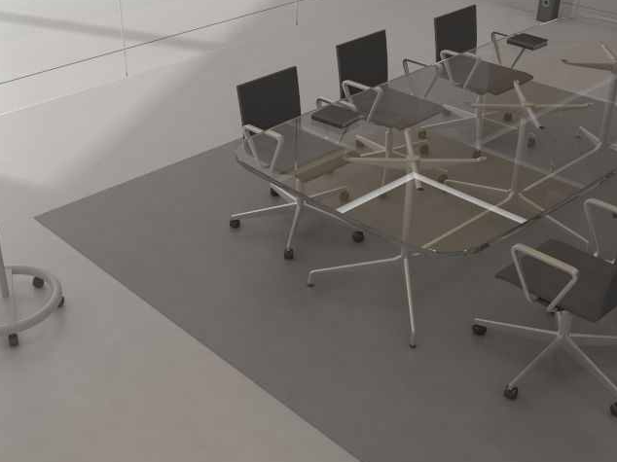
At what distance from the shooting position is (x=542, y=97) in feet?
14.8

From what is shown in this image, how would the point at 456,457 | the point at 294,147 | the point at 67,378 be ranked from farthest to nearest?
1. the point at 294,147
2. the point at 67,378
3. the point at 456,457

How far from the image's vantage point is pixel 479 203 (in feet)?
11.6

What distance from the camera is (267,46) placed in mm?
7395

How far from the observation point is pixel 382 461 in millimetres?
3302

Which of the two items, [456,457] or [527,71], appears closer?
[456,457]

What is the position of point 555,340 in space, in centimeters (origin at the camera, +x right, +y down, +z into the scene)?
(104, 46, 375)

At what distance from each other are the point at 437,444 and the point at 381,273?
46.4 inches

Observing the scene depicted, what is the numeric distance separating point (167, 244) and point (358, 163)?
4.22 ft

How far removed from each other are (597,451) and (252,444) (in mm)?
1301

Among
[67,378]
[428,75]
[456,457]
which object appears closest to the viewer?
[456,457]

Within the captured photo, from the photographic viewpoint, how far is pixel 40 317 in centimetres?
386

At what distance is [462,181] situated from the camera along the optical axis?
370 cm

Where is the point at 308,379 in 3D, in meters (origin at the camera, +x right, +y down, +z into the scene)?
(0.00, 0.63, 3.68)

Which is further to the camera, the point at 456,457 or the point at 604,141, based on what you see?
the point at 604,141

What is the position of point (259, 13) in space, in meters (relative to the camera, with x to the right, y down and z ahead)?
(-0.43, -1.91, 7.49)

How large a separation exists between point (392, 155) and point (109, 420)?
1.68 metres

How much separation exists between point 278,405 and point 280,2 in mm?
4918

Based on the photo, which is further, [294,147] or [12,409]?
[294,147]

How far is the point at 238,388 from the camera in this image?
3.63 meters

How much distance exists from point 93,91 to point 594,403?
4.37 meters

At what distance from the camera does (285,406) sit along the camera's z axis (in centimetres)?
355

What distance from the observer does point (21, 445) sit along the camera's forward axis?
332cm
